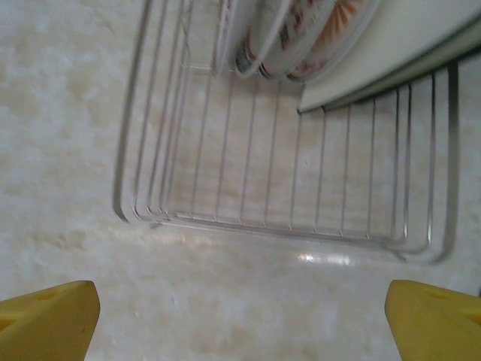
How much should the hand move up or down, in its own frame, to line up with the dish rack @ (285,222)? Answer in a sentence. The up/down move of the end effector in its own frame that lines it up with the dish rack @ (285,222) is 13.3 cm down.
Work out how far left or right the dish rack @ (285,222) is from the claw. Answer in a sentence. The left/right displacement of the dish rack @ (285,222) relative to the tool tip is 5.7 cm right.
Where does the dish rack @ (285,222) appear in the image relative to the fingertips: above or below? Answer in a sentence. The dish rack @ (285,222) appears above the fingertips in the image.
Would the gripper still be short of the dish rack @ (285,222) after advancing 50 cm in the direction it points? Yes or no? No.
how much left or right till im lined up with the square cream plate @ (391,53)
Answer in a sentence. The left/right displacement of the square cream plate @ (391,53) relative to the tool tip is 12.6 cm right.
